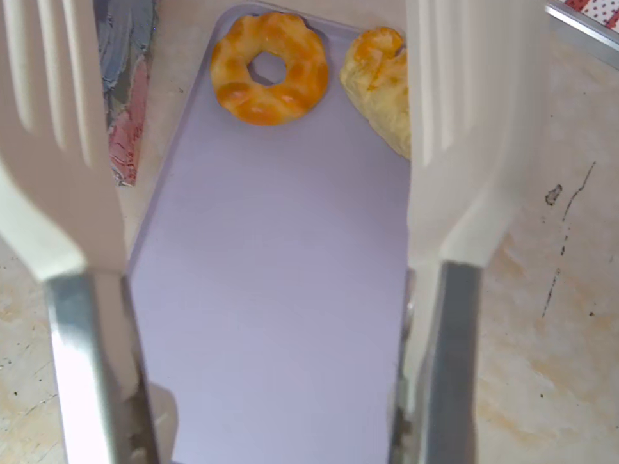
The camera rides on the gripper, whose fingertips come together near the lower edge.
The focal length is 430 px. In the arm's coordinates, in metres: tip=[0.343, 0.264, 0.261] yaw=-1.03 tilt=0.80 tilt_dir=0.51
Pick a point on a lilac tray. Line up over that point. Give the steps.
Lilac tray: at (269, 259)
Spot straight below the gripper: (257, 399)
Offset right in the picture ~ 0.009 m
Offset up in the picture ~ 0.100 m
Picture right, in the arm's axes = (cos(yaw), sin(yaw)) = (cos(-1.03), sin(-1.03)) = (0.515, -0.857)
Picture up, in the arm's axes = (-sin(yaw), cos(yaw)) = (0.857, 0.515)
Move = offset right * picture right + offset up * picture up = 0.009 * (0.515, -0.857) + 0.100 * (0.857, 0.515) = (0.090, 0.044) m
New position = tip + move = (0.343, 0.264) + (0.090, 0.044) = (0.433, 0.308) m
Length of the move = sqrt(0.090**2 + 0.044**2) = 0.100 m
Lined up before moving (within 0.02 m)? 0.100 >= 0.02, so no
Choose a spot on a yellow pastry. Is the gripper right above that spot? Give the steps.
Yellow pastry: at (372, 75)
Spot straight below the gripper: (257, 399)
Offset right in the picture ~ 0.092 m
Offset up in the picture ~ 0.233 m
Picture right, in the arm's axes = (cos(yaw), sin(yaw)) = (cos(-1.03), sin(-1.03)) = (0.515, -0.857)
Picture up, in the arm's axes = (-sin(yaw), cos(yaw)) = (0.857, 0.515)
Move = offset right * picture right + offset up * picture up = 0.092 * (0.515, -0.857) + 0.233 * (0.857, 0.515) = (0.247, 0.041) m
New position = tip + move = (0.343, 0.264) + (0.247, 0.041) = (0.590, 0.305) m
Length of the move = sqrt(0.247**2 + 0.041**2) = 0.250 m
Lined up (within 0.02 m)? 0.250 >= 0.02, so no
